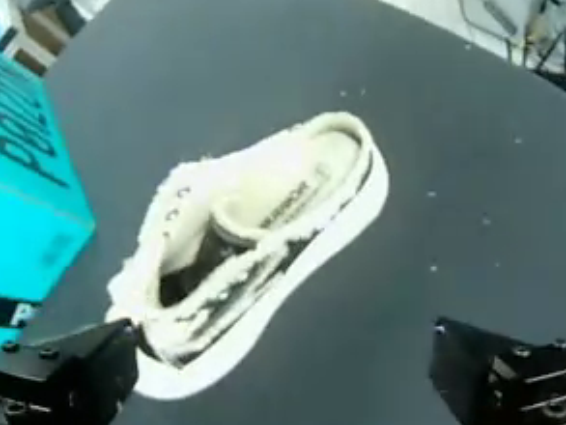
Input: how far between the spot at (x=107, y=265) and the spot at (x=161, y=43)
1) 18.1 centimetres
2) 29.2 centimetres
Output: 2
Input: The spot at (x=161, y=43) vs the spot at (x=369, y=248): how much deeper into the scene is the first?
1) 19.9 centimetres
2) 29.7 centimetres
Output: 1
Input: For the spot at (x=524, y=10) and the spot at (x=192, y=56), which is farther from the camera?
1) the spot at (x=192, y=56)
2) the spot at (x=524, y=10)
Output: 2
